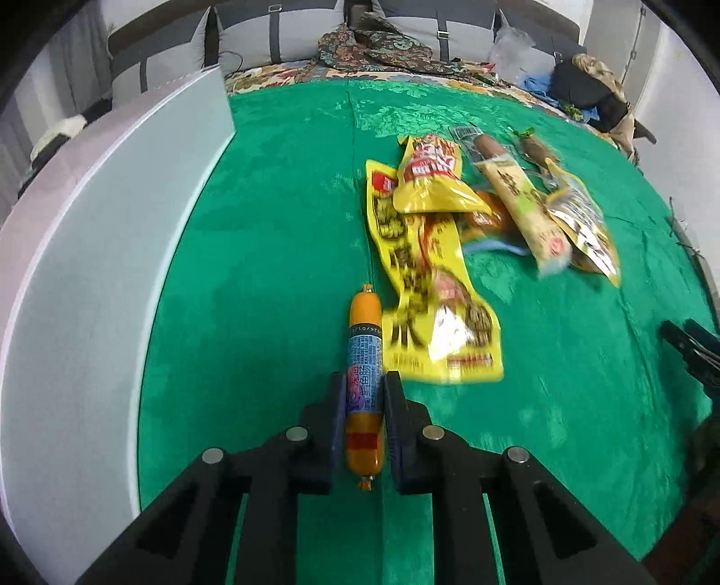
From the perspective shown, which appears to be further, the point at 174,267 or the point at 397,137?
the point at 397,137

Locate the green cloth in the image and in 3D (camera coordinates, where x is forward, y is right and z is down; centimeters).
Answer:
(270, 270), at (16.9, -5.9, -2.4)

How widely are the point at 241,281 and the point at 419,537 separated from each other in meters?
0.178

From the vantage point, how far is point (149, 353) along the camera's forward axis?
0.454ft

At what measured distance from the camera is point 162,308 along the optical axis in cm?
15.4

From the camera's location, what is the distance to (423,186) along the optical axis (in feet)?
0.522

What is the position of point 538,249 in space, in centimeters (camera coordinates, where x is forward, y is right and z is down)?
(16.0, 11.9, -4.1)

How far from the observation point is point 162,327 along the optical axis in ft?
0.483

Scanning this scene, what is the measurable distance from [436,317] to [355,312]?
44 mm

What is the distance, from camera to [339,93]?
1.079 feet

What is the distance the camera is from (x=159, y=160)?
138 mm

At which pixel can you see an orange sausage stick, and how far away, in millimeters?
[365,356], 119 millimeters

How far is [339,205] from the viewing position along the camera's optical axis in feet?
0.649

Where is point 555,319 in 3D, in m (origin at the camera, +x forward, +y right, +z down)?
(0.157, 0.131, 0.007)

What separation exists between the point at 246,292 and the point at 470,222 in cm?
15.7

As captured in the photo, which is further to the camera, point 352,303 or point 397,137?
point 397,137

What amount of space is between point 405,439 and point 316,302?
0.101 meters

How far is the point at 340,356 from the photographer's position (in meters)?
0.144

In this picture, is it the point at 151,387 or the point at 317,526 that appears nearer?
the point at 317,526
